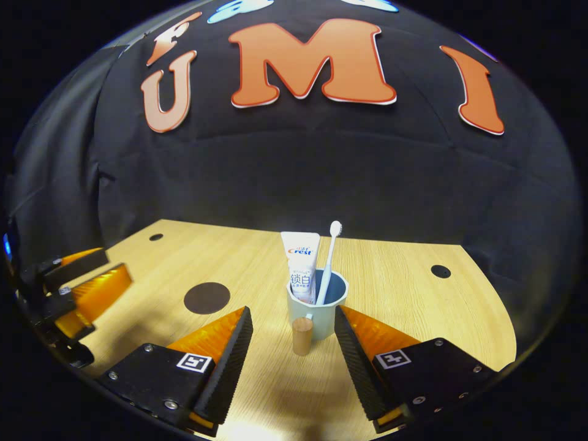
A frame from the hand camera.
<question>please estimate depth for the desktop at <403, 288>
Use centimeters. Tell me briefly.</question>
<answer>About 31.0 centimetres from the camera.</answer>
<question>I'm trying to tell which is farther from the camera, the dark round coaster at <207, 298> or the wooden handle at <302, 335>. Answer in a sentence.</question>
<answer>It's the dark round coaster.</answer>
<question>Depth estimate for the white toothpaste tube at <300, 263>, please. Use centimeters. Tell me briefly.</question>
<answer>Estimated at 19.8 centimetres.</answer>
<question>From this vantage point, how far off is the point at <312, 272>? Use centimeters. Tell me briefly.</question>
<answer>Estimated at 20.2 centimetres.</answer>
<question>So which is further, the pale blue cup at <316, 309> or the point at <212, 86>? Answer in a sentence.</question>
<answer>It's the point at <212, 86>.</answer>
